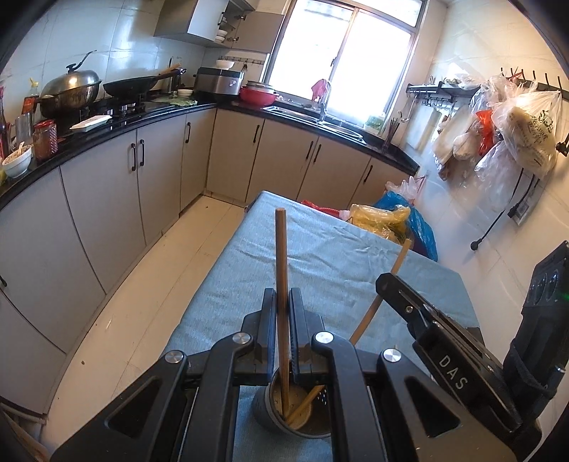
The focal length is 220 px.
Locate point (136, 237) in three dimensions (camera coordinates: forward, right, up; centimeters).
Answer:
(95.4, -76.5, 0.1)

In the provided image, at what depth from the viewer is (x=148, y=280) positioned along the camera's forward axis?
993mm

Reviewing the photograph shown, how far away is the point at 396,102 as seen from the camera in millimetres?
1396

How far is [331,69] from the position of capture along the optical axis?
1.437 meters

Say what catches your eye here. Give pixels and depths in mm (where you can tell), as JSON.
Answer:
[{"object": "wok", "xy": [132, 85], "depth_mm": 657}, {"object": "upright wooden chopstick", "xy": [280, 255], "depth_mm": 115}, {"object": "floor aisle", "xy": [149, 284], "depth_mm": 978}, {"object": "grey perforated holder cup", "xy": [263, 409]}, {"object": "blue-grey tablecloth", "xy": [337, 255], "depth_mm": 447}]

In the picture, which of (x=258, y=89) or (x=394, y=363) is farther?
(x=258, y=89)

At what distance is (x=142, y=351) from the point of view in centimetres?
71.5

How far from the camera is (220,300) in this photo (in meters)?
0.293

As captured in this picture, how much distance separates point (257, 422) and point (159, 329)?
0.869 metres

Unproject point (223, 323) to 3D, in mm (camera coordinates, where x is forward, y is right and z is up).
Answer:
(267, -79, -113)

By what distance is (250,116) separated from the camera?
1.268m

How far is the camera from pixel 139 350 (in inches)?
28.06

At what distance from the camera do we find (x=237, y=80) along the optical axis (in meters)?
1.162

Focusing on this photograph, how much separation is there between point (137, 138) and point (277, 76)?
1493 millimetres

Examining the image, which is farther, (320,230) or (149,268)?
(149,268)

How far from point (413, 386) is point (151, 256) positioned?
1332 mm

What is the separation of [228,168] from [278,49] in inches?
47.98

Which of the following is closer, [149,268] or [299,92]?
[149,268]
